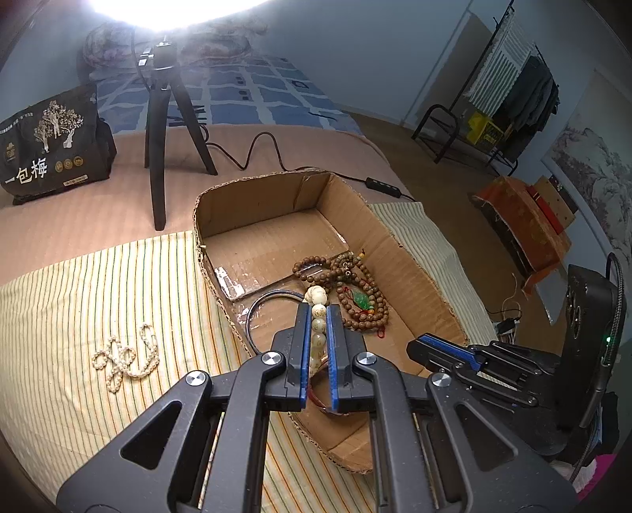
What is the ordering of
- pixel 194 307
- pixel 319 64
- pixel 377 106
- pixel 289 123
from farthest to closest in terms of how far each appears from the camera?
pixel 377 106, pixel 319 64, pixel 289 123, pixel 194 307

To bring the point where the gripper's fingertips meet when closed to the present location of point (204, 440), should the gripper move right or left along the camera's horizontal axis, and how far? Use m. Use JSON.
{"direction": "left", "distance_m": 0.034}

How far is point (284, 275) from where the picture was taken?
24.0 centimetres

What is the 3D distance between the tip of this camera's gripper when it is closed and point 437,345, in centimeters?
10.4

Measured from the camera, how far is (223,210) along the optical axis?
228mm

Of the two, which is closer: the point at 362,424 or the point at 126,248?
the point at 362,424

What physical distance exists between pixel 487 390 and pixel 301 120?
58.4cm

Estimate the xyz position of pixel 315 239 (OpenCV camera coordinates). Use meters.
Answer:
(-0.001, -0.012, 0.281)

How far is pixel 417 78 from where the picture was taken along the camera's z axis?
4.771ft

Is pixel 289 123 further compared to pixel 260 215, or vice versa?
pixel 289 123

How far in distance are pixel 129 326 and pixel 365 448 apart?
0.22m

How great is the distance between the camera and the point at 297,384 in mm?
72

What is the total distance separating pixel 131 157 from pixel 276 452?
0.43 metres

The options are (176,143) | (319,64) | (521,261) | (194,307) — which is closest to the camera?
(194,307)

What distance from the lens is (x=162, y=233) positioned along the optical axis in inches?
9.31

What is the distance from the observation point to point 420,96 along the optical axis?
1.60 m

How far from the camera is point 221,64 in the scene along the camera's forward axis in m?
0.70

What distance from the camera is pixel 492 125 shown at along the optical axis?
56.50 inches

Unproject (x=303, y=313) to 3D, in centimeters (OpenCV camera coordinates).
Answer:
(-0.6, 3.1, 11.5)

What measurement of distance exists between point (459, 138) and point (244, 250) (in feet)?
6.19

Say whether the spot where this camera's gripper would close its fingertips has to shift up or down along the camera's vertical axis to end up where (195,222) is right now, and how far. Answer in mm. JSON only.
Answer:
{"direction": "up", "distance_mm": 56}

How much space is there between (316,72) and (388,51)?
0.55 meters

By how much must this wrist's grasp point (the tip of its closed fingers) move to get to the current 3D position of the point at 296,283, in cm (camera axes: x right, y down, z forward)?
(-1.9, -0.1, 11.0)

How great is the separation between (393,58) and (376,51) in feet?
0.50

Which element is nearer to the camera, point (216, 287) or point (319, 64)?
point (216, 287)

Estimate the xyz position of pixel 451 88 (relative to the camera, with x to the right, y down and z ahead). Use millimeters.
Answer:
(1186, -1413, 1550)

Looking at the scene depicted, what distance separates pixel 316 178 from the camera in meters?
0.27
